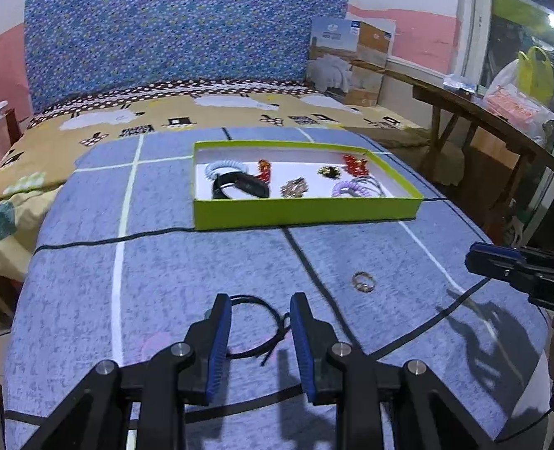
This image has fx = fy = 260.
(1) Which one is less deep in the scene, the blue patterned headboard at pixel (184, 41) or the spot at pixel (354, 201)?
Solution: spot at pixel (354, 201)
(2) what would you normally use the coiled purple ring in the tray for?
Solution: It looks like a spiral hair tie, normally used to hold hair back.
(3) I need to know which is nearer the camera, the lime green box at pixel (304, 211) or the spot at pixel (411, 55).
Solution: lime green box at pixel (304, 211)
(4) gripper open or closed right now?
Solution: The gripper is open, with a clear gap between its two blue fingers.
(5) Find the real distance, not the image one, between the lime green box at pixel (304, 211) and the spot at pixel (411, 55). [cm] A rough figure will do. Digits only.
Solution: 155
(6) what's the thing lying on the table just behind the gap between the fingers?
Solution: It's a thin black band with crossed ends, lying in a loop shape.
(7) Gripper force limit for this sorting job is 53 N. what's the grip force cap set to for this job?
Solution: The grip force cap is 53 N.
